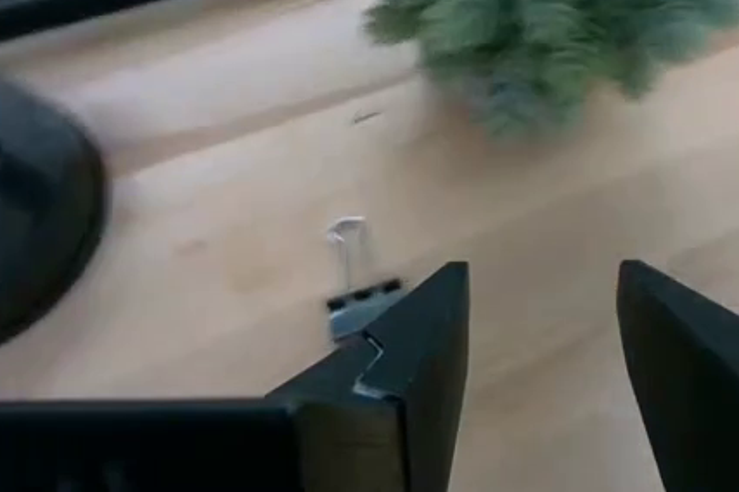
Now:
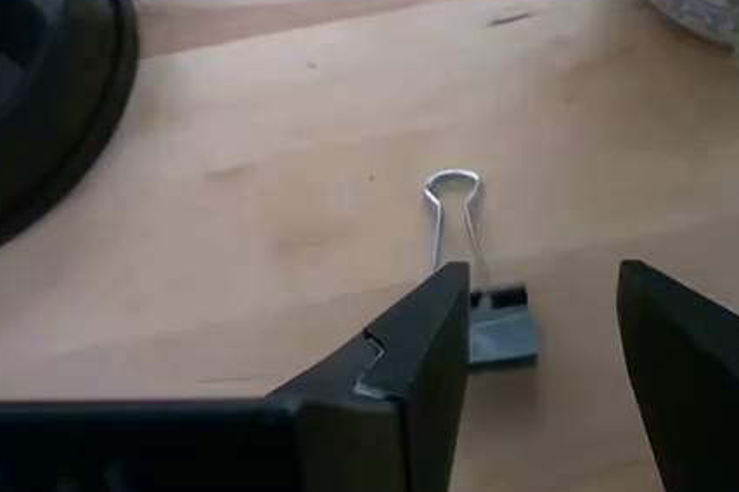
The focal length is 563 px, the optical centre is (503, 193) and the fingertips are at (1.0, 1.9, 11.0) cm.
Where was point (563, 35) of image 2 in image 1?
[400, 123]
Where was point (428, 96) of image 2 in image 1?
[320, 175]
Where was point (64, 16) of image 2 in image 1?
[56, 166]
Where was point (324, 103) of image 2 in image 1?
[249, 190]
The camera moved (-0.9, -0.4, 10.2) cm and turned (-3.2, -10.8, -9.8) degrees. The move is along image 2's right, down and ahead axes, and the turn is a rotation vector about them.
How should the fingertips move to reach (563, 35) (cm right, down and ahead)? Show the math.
Same point in image 1: (400, 123)
Lens distortion: small
Without the rotation = (400, 123) rotated by (3.2, 10.8, 9.8) degrees = (522, 85)
Parallax in y = 85 - 35 = 50 px
Pixels from centre = 85 - 193 = -108 px
Depth = (focal length × move down - pixels from centre × move ahead) / parallax = (563 × (-0.4) - (-108) × 10.2) / 50 = (-225.2 - (-1101.6)) / 50 = 876.4 / 50 = 17.5 cm
Right of the camera = (x - centre x) × depth / focal length = (563 - 503) × 17.5 / 563 = 1.9 cm
Down from the camera = (y - centre y) × depth / focal length = (35 - 193) × 17.5 / 563 = -4.9 cm
From the fingertips = (right, down, depth) - fingertips = (1.9, -4.9, 17.5) - (1.0, 1.9, 11.0) = (0.9, -6.8, 6.5) cm
Between the fingers? no
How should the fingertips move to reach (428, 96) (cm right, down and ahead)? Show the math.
Same point in image 1: (320, 175)
Lens distortion: small
Without the rotation = (320, 175) rotated by (3.2, 10.8, 9.8) degrees = (439, 124)
Parallax in y = 124 - 96 = 28 px
Pixels from centre = 124 - 193 = -69 px
Depth = (focal length × move down - pixels from centre × move ahead) / parallax = (563 × (-0.4) - (-69) × 10.2) / 28 = (-225.2 - (-703.8)) / 28 = 478.6 / 28 = 17.1 cm
Right of the camera = (x - centre x) × depth / focal length = (428 - 503) × 17.1 / 563 = -2.3 cm
Down from the camera = (y - centre y) × depth / focal length = (96 - 193) × 17.1 / 563 = -2.9 cm
From the fingertips = (right, down, depth) - fingertips = (-2.3, -2.9, 17.1) - (1.0, 1.9, 11.0) = (-3.3, -4.8, 6.1) cm
Between the fingers? no
